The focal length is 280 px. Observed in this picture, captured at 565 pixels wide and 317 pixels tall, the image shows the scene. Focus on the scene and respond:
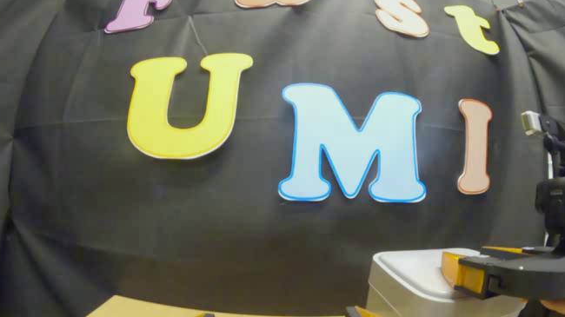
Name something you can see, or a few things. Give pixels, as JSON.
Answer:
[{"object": "grey desktop bin", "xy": [416, 302]}]

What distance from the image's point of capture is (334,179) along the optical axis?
2.438 ft

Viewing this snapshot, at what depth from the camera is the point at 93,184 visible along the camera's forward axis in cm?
69.8

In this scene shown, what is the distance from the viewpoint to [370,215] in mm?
738

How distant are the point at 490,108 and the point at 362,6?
641 millimetres

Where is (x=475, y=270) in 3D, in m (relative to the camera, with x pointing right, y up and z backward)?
(0.205, -0.124, -0.217)

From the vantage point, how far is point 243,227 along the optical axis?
718mm

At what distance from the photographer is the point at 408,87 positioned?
815 mm

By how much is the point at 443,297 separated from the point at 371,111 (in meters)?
0.63

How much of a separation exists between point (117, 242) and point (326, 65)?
86.5cm

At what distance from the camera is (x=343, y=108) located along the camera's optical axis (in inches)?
30.10

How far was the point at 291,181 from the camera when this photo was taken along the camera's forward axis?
726 mm

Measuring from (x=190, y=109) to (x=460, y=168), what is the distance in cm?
85.6

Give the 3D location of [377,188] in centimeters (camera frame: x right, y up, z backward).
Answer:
(26.6, -8.9, -74.1)

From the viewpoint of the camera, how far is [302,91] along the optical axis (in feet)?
2.48
